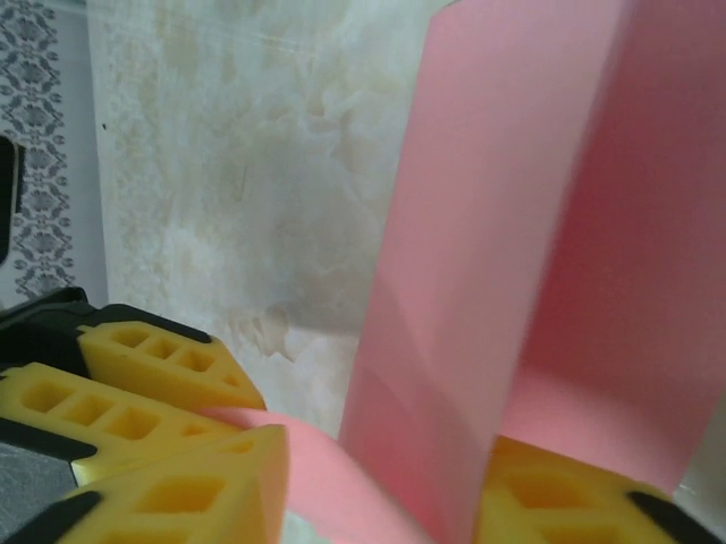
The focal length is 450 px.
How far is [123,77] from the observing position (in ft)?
1.441

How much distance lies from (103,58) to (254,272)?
436 mm

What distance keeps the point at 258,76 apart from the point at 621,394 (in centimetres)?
20.5

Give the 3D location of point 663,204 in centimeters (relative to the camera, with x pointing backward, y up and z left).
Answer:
(-7.6, 1.2, -5.1)

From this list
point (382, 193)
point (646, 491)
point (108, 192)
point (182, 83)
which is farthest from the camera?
point (108, 192)

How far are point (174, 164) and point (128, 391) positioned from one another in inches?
9.94

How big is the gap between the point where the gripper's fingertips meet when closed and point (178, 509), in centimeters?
3.8

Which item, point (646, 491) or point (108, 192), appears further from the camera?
point (108, 192)

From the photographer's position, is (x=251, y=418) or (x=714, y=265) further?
(x=251, y=418)

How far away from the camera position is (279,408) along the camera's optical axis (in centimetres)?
22.3

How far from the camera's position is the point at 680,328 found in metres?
0.077

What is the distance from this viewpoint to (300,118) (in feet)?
0.621

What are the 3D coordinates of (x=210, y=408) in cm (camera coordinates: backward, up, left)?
(-12.0, -3.6, 4.1)

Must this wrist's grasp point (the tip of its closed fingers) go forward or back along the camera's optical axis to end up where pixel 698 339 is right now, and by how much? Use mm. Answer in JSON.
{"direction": "back", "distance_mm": 17}

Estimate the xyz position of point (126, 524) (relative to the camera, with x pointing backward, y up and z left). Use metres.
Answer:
(-0.057, -0.032, 0.031)

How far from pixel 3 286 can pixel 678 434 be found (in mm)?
739

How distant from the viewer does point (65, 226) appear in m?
0.621

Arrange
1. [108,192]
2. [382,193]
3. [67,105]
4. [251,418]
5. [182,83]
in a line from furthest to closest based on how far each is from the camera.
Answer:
[67,105]
[108,192]
[182,83]
[382,193]
[251,418]

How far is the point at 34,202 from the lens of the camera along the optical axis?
0.598 m

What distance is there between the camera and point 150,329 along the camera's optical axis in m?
0.139

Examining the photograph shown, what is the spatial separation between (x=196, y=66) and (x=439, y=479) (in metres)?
0.288

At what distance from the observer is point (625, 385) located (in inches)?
3.22

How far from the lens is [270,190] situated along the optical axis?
21.4 centimetres

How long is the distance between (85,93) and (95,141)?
0.065 metres

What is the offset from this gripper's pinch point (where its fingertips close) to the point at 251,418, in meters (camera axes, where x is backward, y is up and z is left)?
(-0.022, -0.001, 0.030)

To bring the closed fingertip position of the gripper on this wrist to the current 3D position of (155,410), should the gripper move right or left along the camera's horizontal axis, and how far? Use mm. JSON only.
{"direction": "left", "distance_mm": 52}

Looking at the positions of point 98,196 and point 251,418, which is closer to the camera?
point 251,418
